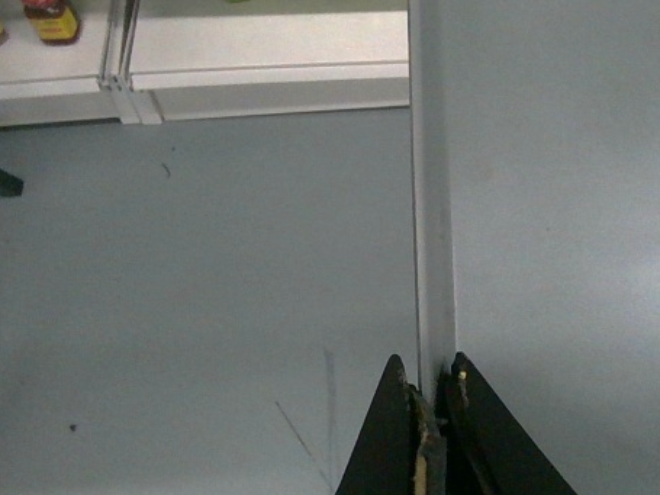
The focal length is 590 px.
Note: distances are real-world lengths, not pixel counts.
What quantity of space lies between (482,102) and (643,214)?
41mm

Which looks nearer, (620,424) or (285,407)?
(620,424)

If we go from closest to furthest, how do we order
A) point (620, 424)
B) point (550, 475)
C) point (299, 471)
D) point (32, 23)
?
point (550, 475) < point (620, 424) < point (299, 471) < point (32, 23)

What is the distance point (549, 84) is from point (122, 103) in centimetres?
114.4

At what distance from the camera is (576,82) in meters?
0.121

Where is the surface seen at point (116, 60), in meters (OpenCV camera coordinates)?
(-0.388, -0.344, 1.099)

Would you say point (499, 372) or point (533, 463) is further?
point (499, 372)

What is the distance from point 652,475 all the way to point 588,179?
57mm

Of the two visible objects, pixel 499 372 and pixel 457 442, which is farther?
pixel 499 372

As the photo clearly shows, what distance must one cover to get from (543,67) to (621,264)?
0.047 metres

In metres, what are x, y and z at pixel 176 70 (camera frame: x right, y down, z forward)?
(-0.274, -0.319, 1.072)

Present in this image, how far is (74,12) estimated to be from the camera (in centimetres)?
110.1

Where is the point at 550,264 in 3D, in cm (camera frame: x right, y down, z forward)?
(4.3, 0.3, 11.1)

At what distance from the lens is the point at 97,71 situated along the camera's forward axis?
1.080m

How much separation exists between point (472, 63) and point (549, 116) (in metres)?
0.021

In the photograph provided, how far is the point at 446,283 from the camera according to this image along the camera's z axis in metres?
0.092

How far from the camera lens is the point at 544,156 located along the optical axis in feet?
0.391

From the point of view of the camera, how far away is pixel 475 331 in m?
0.113

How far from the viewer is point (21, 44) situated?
111.4 centimetres

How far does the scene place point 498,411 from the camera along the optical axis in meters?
0.079

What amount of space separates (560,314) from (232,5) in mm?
1160

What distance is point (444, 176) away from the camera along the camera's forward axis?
0.123 metres

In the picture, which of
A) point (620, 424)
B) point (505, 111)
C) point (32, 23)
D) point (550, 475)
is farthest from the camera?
point (32, 23)
